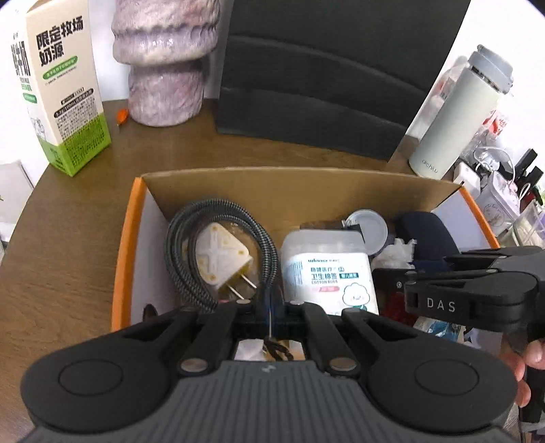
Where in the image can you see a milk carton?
(65, 85)

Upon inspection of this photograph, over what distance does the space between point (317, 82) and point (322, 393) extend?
0.962 feet

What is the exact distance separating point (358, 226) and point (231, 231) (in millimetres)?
108

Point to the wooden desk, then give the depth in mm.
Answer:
(68, 239), 185 mm

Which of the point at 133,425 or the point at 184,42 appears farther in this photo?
the point at 184,42

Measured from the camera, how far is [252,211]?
20.4 cm

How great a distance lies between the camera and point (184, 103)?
0.917 feet

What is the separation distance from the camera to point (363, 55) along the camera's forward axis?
0.728ft

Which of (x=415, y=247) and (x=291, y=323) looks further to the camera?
(x=415, y=247)

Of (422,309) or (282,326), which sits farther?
(422,309)

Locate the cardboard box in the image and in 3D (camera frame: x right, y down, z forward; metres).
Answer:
[273,186], at (0.002, -0.031, 0.187)

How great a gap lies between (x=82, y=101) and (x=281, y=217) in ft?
0.784

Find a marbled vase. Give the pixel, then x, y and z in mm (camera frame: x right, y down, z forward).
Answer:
(164, 61), at (-112, -176, 210)

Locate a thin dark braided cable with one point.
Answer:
(177, 239)

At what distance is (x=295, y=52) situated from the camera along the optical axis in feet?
0.738

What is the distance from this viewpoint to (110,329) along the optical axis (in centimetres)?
15.4

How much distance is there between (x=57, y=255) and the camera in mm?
173

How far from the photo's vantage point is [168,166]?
0.255m

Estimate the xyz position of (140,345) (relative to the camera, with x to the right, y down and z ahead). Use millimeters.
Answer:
(-38, 34, 62)

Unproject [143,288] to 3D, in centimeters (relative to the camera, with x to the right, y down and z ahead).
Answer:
(-7.2, 3.4, 13.0)

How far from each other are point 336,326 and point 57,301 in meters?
0.214

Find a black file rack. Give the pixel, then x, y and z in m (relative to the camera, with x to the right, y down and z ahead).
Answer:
[324,75], at (0.061, -0.173, 0.247)

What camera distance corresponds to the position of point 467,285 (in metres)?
0.103
